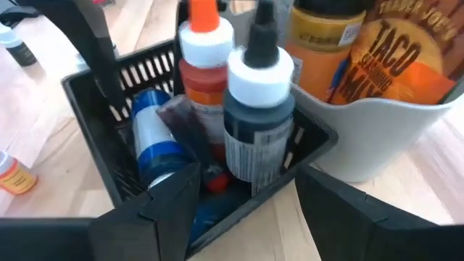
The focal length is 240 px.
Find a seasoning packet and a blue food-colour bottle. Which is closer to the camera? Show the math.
Seasoning packet: pixel (407, 66), depth ≈ 12.3 cm
Blue food-colour bottle: pixel (258, 98), depth ≈ 10.0 cm
Depths: 10.0 < 12.3
Closer to the camera: blue food-colour bottle
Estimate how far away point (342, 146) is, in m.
0.144
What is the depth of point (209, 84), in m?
0.120
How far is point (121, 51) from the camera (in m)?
0.293
